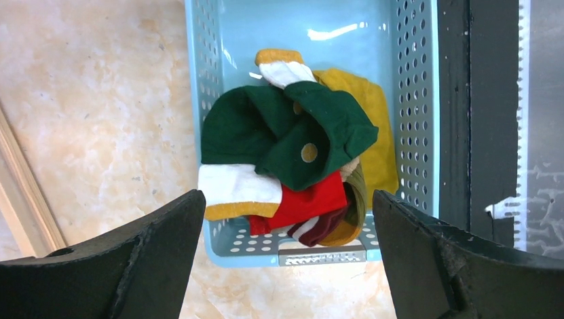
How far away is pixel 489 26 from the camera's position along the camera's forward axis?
1.027 ft

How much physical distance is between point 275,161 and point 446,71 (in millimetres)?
224

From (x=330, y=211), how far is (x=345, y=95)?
11.2 centimetres

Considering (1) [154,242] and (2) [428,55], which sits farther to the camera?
(2) [428,55]

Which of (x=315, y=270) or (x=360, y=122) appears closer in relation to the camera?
(x=360, y=122)

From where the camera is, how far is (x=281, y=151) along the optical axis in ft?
0.84

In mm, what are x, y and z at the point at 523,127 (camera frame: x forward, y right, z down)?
(323, 274, -37)

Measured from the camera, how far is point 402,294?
10.9 centimetres

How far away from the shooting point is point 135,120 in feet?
1.11

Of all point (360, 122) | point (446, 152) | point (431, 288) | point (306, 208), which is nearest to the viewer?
point (431, 288)

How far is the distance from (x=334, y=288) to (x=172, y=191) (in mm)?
226

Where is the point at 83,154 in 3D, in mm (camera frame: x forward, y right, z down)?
(344, -232, -6)

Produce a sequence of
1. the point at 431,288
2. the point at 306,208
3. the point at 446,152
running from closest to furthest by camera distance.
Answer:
the point at 431,288, the point at 306,208, the point at 446,152

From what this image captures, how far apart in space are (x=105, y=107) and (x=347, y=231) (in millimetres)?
302

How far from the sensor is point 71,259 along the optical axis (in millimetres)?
65

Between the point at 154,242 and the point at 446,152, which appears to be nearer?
the point at 154,242

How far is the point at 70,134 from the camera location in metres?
0.34

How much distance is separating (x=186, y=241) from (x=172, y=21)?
291mm

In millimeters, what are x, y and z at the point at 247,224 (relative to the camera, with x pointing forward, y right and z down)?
(340, -40, 76)

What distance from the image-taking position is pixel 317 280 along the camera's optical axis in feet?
1.15

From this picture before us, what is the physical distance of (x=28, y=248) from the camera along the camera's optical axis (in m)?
0.31

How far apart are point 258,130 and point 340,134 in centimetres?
7.9

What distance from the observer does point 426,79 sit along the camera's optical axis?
0.837ft
